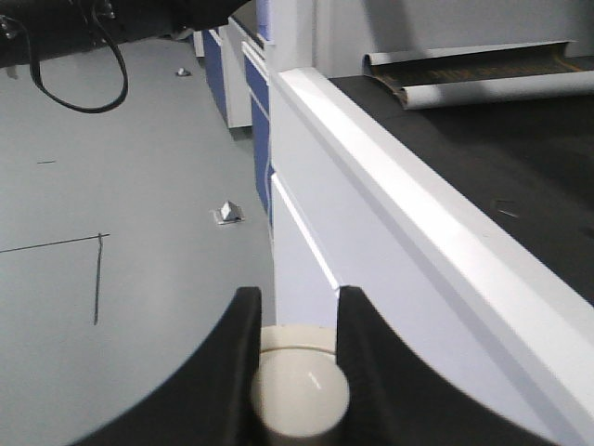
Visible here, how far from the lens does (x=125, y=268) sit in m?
1.518

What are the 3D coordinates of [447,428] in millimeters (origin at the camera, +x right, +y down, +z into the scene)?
(20, 29, 61)

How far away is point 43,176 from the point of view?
204.6 centimetres

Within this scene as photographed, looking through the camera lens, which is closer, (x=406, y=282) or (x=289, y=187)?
(x=406, y=282)

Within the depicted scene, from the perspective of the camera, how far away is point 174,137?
2.449 meters

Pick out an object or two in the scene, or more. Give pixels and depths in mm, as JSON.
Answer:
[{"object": "small white scrap", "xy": [227, 214], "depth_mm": 1775}, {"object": "round knob", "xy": [299, 390], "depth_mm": 73}]

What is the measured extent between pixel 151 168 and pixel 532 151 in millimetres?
1854

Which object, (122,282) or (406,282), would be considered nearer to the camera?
(406,282)

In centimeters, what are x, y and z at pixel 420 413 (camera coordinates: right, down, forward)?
(1.7, 2.9, 6.6)

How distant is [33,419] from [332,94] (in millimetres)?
989

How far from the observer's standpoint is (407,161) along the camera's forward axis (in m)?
0.500

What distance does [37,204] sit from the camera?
1842 millimetres

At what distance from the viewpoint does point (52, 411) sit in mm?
1074

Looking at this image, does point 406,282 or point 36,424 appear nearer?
point 406,282

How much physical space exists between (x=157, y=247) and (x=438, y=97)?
1230mm

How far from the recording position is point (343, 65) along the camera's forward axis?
0.755 metres

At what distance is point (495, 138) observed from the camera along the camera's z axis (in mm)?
576

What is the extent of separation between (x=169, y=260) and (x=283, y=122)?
0.932 metres
